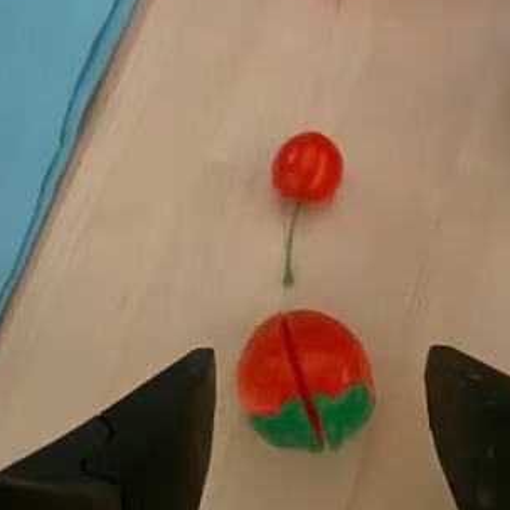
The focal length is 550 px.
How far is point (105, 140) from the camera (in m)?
0.21
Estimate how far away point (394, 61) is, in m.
0.22
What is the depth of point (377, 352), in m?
0.20
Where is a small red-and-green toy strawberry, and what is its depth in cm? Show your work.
Location: (303, 379)
Edge pixels: (307, 310), (307, 448)
Size in pixels = 448 - 310 = 138 px
Physical size ≈ 4.2 cm
Depth = focal length × physical size / size in pixels = 550 × 4.2 / 138 = 16.7 cm
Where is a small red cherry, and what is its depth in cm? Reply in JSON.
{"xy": [307, 165], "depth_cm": 19.1}
